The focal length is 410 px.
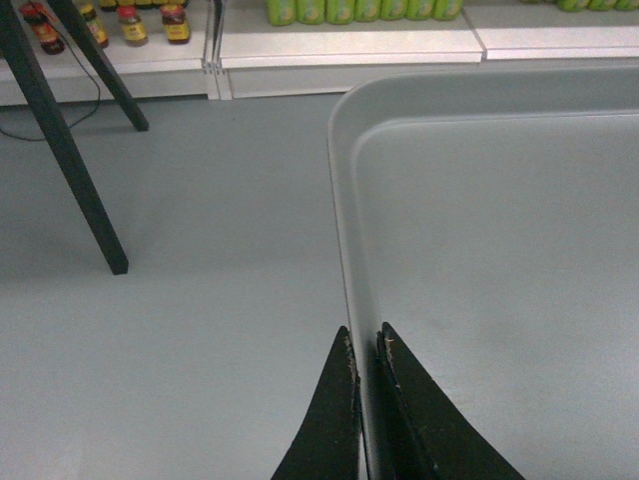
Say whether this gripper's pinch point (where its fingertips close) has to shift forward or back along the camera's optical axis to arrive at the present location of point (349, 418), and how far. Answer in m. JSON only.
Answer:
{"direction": "back", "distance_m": 0.031}

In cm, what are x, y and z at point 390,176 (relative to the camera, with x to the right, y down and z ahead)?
(2.2, -2.5, 14.0)

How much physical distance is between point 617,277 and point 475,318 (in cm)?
4.7

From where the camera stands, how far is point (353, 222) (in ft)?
0.410

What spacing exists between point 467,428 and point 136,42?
1.597 m

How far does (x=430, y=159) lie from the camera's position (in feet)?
0.475

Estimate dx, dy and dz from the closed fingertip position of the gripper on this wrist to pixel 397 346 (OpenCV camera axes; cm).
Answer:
(0.6, -0.2, -1.6)

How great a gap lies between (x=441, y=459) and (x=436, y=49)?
1529mm

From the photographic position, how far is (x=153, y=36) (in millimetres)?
1381

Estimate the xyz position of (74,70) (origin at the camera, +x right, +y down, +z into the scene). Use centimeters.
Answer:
(-81.6, -57.4, 129.9)

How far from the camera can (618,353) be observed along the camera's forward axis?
10.4 centimetres

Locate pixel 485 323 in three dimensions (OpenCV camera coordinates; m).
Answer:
(0.043, 0.021, 0.108)

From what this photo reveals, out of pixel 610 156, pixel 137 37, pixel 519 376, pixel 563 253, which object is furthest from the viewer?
pixel 137 37

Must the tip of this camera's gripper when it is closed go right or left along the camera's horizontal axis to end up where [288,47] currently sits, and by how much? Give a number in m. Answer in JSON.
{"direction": "left", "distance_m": 0.137}

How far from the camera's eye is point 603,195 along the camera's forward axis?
0.137 metres

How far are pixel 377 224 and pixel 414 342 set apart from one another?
0.131 feet

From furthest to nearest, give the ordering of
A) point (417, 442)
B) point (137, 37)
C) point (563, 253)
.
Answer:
point (137, 37) > point (563, 253) > point (417, 442)

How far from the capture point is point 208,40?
138.7 centimetres

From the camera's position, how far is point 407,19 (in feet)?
4.852

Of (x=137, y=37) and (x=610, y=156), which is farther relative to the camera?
(x=137, y=37)

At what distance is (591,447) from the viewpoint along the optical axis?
3.58 inches

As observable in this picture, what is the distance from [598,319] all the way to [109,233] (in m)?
1.068

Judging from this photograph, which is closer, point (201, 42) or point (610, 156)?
point (610, 156)

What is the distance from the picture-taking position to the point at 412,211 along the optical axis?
0.429ft

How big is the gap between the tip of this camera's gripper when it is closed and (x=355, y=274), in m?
0.018

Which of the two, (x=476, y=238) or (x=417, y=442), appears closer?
(x=417, y=442)

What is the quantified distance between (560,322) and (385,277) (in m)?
0.049
